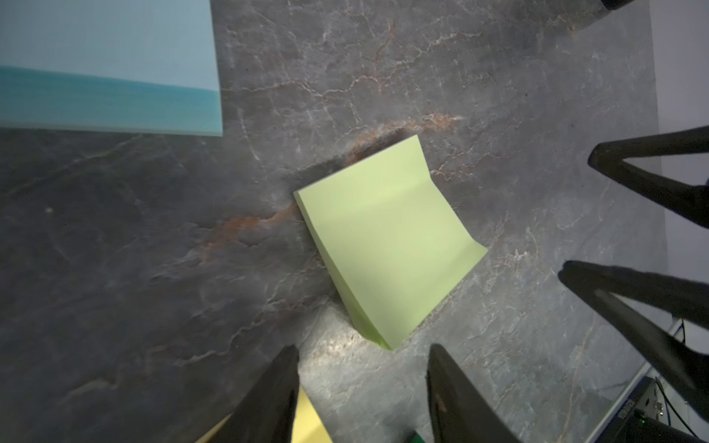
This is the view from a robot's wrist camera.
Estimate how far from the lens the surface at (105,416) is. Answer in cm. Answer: Maybe 8.5 centimeters.
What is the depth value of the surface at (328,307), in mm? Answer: I'd say 125 millimeters.
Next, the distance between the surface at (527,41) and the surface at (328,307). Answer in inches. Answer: roughly 10.6 inches
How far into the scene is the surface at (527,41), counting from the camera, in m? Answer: Roughly 0.221 meters.
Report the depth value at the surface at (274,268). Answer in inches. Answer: Roughly 4.4 inches.
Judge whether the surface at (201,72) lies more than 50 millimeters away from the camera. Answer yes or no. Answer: Yes
